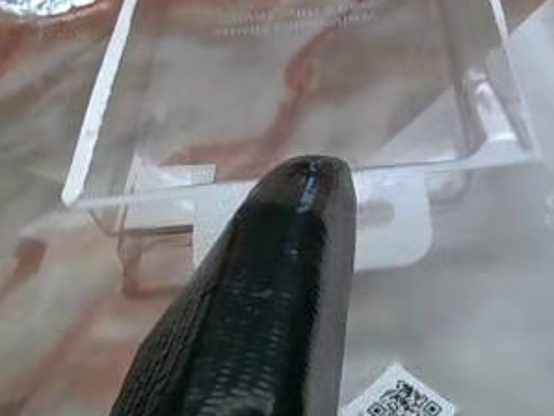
[request] Is point <417, 65> or is point <491, 309> the farther one from the camera? Answer in a sentence.
[reply] Comparing point <491, 309> and point <417, 65>, the more distant object is point <417, 65>.
[request] Which object lies further away from the lens, point <313, 227> or point <422, 91>? Answer in a sentence.
[reply] In terms of distance to the camera, between point <313, 227> and point <422, 91> the larger belongs to point <422, 91>.
[request] From this vantage point, how far off is point <268, 190>, in metres? Tell me briefly.
[reply] The picture puts point <268, 190> at a depth of 0.088 metres.
[request] Point <93, 142> is how far from the camera, in metres? Tell me briefly.
[reply] Looking through the camera, point <93, 142> is about 0.187 metres away.
[request] I want to know how far point <103, 10> is from the camera. Use metres. Tell me briefly.
[reply] Point <103, 10> appears at a camera distance of 0.251 metres.
[request] Please determine how far apart point <103, 10> and point <422, 91> are. Use metres. Answer in a sentence.
[reply] Measured in 3D, the distance from point <103, 10> to point <422, 91> is 0.116 metres.
[request] I want to know how far point <313, 227> is from point <268, 190>. Use metres. Answer in a sentence.
[reply] The vector from point <313, 227> to point <268, 190> has a length of 0.011 metres.
[request] Measure point <93, 142> to point <417, 65>, straight line. Use metres. Tell me briefly.
[reply] As the crow flies, point <93, 142> to point <417, 65> is 0.085 metres.
